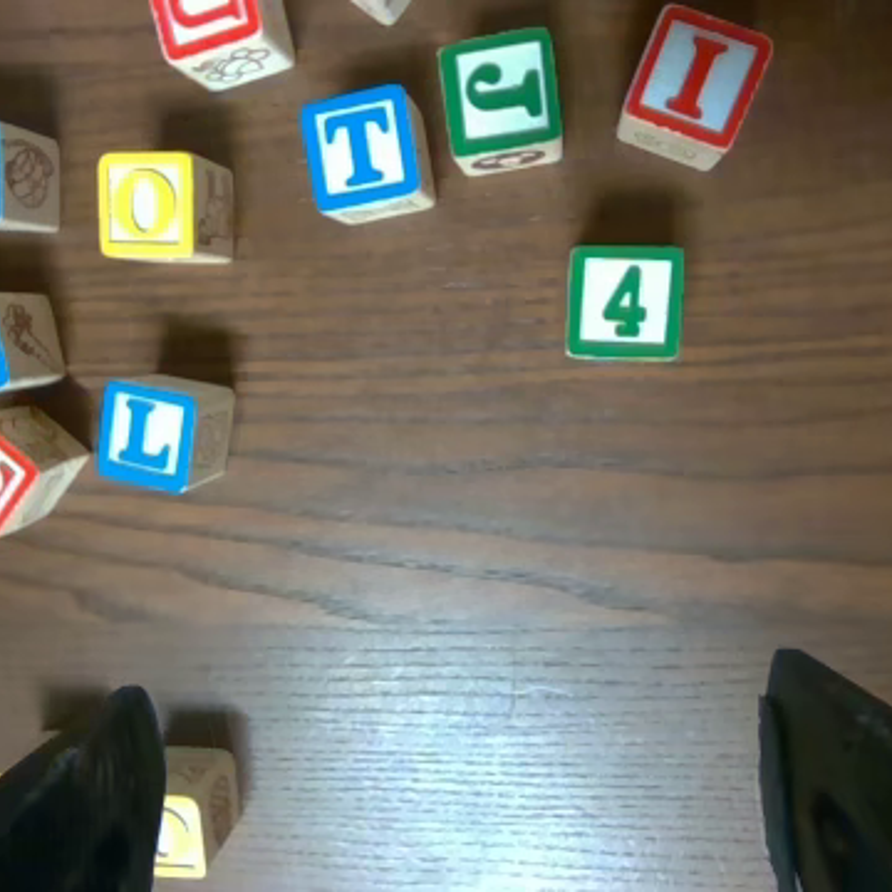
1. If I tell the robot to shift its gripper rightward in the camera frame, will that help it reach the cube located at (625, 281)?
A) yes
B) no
A
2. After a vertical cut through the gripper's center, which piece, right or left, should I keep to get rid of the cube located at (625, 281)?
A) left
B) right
A
